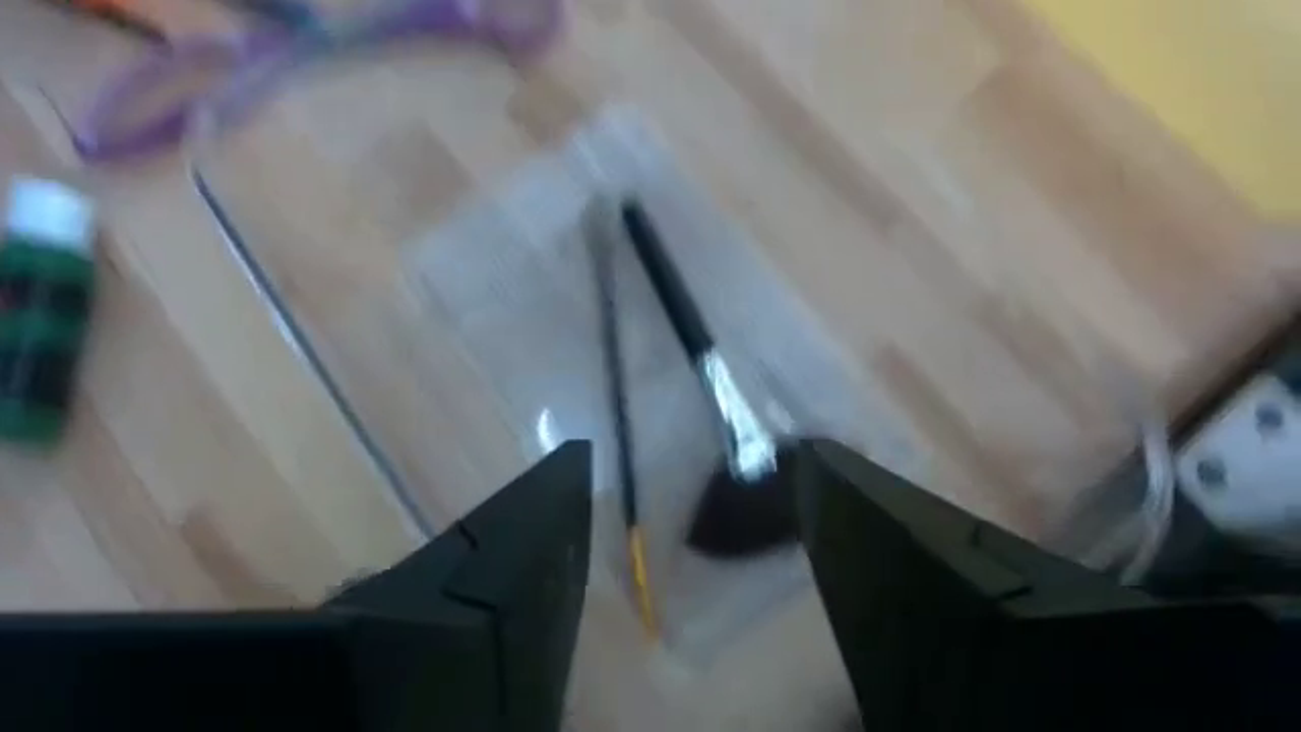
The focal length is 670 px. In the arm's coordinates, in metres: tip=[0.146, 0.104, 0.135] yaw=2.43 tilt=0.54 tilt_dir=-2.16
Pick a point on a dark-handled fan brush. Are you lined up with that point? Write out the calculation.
Dark-handled fan brush: pixel (745, 432)
Going straight down, the gripper lands at: (705, 478)
Gap right in the image: about 0.014 m
Gap up in the image: about 0.017 m
Image right, in the arm's axes = (cos(yaw), sin(yaw)) = (cos(2.43), sin(2.43)) = (-0.757, 0.653)
Image up, in the arm's axes = (-sin(yaw), cos(yaw)) = (-0.653, -0.757)
Move = gap right * image right + gap up * image up = 0.014 * (-0.757, 0.653) + 0.017 * (-0.653, -0.757) = (-0.022, -0.004) m
New position = tip + move = (0.146, 0.104) + (-0.022, -0.004) = (0.124, 0.100) m
Length of the move = sqrt((-0.022)^2 + (-0.004)^2) = 0.022 m
Lined up (within 0.02 m)? 0.022 >= 0.02, so no
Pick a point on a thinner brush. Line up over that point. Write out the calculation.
Thinner brush: pixel (621, 423)
Going straight down, the gripper lands at: (705, 478)
Gap right in the image: about -0.033 m
Gap up in the image: about 0.020 m
Image right, in the arm's axes = (cos(yaw), sin(yaw)) = (cos(2.43), sin(2.43)) = (-0.757, 0.653)
Image up, in the arm's axes = (-sin(yaw), cos(yaw)) = (-0.653, -0.757)
Move = gap right * image right + gap up * image up = -0.033 * (-0.757, 0.653) + 0.020 * (-0.653, -0.757) = (0.012, -0.037) m
New position = tip + move = (0.146, 0.104) + (0.012, -0.037) = (0.158, 0.067) m
Length of the move = sqrt(0.012^2 + (-0.037)^2) = 0.039 m
Lined up already (within 0.02 m)? 0.039 >= 0.02, so no
